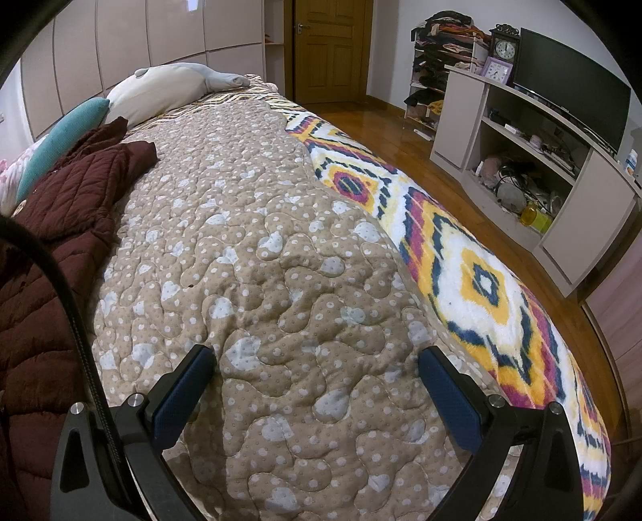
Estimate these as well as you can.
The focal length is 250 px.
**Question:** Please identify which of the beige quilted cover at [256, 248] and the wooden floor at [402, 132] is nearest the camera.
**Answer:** beige quilted cover

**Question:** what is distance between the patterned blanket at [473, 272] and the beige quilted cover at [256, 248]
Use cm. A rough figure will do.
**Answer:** 14

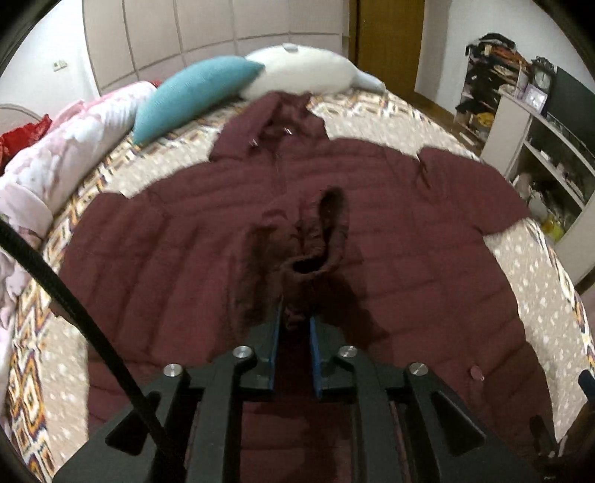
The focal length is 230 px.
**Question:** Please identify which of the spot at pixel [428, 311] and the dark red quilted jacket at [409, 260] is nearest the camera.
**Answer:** spot at pixel [428, 311]

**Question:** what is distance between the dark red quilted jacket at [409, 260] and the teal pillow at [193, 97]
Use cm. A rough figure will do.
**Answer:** 64

